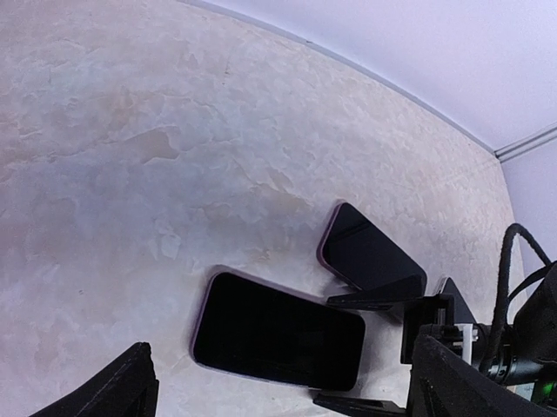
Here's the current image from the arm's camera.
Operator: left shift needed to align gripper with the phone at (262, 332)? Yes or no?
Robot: yes
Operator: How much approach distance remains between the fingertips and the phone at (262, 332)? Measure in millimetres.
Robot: 89
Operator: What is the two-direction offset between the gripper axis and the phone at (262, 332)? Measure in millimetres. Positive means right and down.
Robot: -13, 88
